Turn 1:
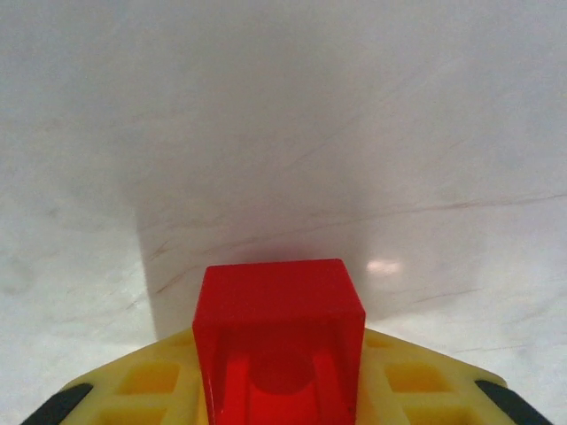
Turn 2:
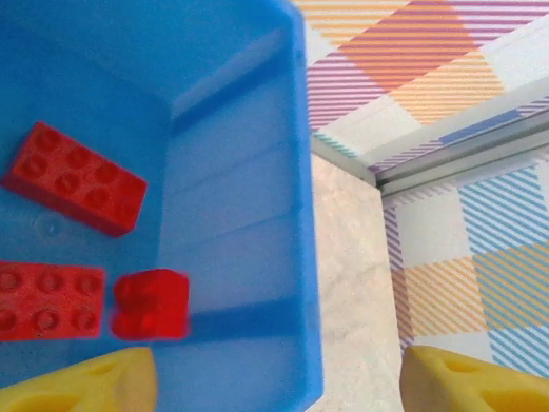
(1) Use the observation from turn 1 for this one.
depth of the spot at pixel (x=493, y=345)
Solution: 10.9 cm
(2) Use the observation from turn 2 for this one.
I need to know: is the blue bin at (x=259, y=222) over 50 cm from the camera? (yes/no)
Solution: no
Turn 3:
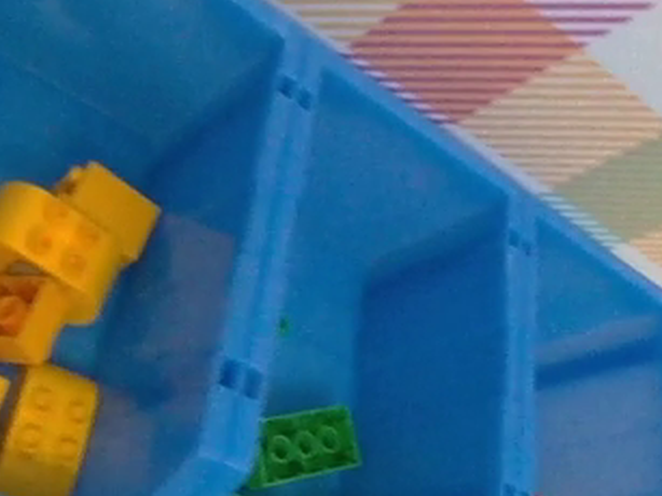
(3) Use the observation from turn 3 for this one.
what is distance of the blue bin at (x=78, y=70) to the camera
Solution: 39.9 cm
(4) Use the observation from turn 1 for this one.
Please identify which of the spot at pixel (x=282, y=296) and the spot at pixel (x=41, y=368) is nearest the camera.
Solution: the spot at pixel (x=282, y=296)
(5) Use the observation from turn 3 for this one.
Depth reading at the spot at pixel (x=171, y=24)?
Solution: 37.2 cm
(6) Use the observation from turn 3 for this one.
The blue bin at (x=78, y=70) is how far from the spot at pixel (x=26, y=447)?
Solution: 17.8 cm
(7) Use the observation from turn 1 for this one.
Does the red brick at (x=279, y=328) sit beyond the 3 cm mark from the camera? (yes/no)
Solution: yes
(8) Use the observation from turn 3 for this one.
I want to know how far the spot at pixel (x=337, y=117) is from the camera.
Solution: 41.2 cm
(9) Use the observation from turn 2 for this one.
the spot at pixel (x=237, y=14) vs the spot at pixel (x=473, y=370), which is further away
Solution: the spot at pixel (x=237, y=14)
